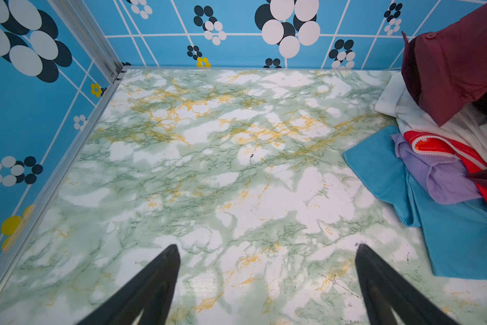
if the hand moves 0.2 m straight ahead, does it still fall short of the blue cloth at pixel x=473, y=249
nope
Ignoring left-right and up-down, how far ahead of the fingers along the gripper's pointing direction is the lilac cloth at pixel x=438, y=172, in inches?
That'd be 7.5 in.
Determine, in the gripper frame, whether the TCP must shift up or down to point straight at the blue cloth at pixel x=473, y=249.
The gripper should go down.
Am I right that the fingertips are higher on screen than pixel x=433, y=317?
Yep.
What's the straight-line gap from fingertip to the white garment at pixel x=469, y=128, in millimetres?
Distance is 398 mm.
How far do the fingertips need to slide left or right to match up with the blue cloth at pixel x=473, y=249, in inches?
Just about 12.4 in to the right.
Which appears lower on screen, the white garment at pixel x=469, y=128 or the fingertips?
The fingertips are lower in the image.
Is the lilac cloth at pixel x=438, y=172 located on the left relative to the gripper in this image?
nope
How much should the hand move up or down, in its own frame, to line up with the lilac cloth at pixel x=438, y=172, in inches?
Move 3.3 in down.
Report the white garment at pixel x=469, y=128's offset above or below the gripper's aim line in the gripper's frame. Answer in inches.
Shift 0.8 in down.
